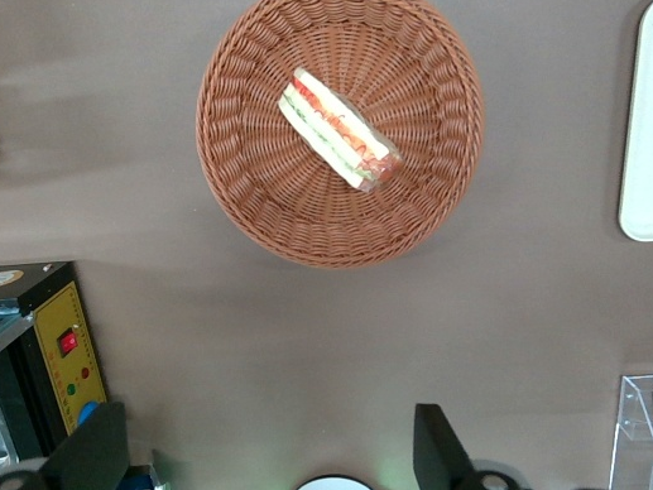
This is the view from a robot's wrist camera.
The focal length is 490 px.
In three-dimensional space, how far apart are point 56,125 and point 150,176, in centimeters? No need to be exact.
Around 12 cm.

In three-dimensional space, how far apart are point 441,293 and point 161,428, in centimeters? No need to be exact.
Around 44 cm.

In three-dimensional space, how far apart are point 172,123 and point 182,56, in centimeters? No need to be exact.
Around 7 cm.

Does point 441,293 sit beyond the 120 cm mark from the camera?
no

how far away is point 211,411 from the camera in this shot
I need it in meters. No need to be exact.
About 0.68 m.

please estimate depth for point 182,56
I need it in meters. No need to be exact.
0.54 m, roughly.

